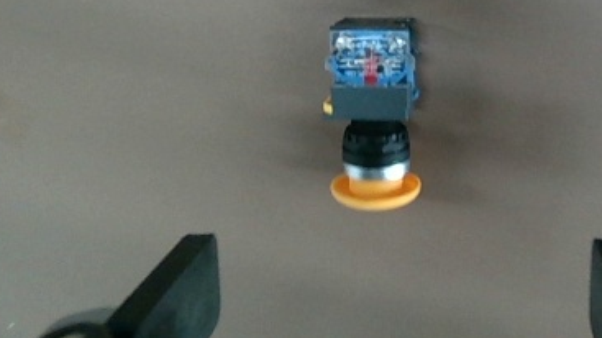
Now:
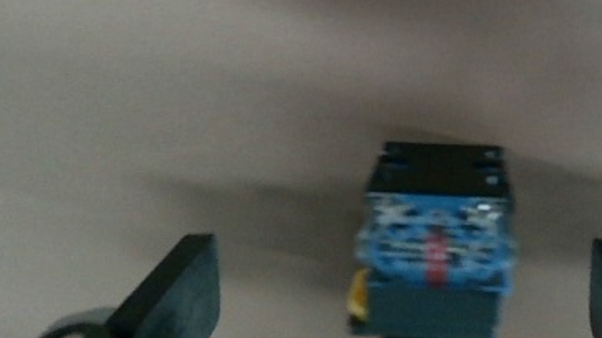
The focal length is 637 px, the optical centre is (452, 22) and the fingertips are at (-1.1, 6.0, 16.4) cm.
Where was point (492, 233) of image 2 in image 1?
[401, 52]
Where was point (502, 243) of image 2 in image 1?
[407, 58]
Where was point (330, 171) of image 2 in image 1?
[312, 36]
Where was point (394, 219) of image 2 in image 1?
[345, 45]
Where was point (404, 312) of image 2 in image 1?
[353, 102]
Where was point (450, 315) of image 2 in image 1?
[380, 103]
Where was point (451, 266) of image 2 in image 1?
[379, 72]
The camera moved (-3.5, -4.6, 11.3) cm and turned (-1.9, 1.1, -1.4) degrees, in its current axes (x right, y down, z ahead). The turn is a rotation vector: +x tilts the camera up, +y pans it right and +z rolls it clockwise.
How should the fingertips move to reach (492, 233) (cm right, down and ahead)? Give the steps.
Same point in image 1: (401, 52)
Lens distortion: small
Corrected for the turn = (401, 52) rotated by (1.9, -1.1, 1.4) degrees = (388, 29)
Parallax in y = 29 - 233 = -204 px
Pixels from centre = 29 - 22 = 7 px
Depth = (focal length × move down - pixels from centre × move ahead) / parallax = (637 × (-4.6) - 7 × 11.3) / (-204) = (-2930.2 - 79.1) / (-204) = -3009.3 / (-204) = 14.8 cm
Right of the camera = (x - centre x) × depth / focal length = (492 - 452) × 14.8 / 637 = 0.9 cm
Down from the camera = (y - centre y) × depth / focal length = (233 - 22) × 14.8 / 637 = 4.9 cm
From the fingertips = (right, down, depth) - fingertips = (0.9, 4.9, 14.8) - (-1.1, 6.0, 16.4) = (2.0, -1.1, -1.6) cm
Between the fingers? maybe
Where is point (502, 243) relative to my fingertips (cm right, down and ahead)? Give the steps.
Same point in image 1: (407, 58)
Lens distortion: small
Corrected for the turn = (407, 58) rotated by (1.9, -1.1, 1.4) degrees = (394, 36)
Parallax in y = 36 - 243 = -207 px
Pixels from centre = 36 - 22 = 14 px
Depth = (focal length × move down - pixels from centre × move ahead) / parallax = (637 × (-4.6) - 14 × 11.3) / (-207) = (-2930.2 - 158.2) / (-207) = -3088.4 / (-207) = 14.9 cm
Right of the camera = (x - centre x) × depth / focal length = (502 - 452) × 14.9 / 637 = 1.2 cm
Down from the camera = (y - centre y) × depth / focal length = (243 - 22) × 14.9 / 637 = 5.2 cm
From the fingertips = (right, down, depth) - fingertips = (1.2, 5.2, 14.9) - (-1.1, 6.0, 16.4) = (2.3, -0.8, -1.5) cm
Between the fingers? maybe
